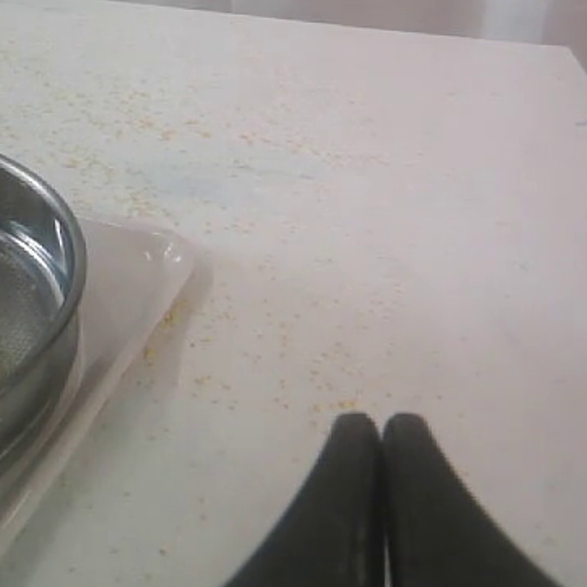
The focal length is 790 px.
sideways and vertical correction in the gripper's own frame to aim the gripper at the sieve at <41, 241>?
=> left 15 centimetres, down 5 centimetres
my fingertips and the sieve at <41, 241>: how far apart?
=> 29 centimetres
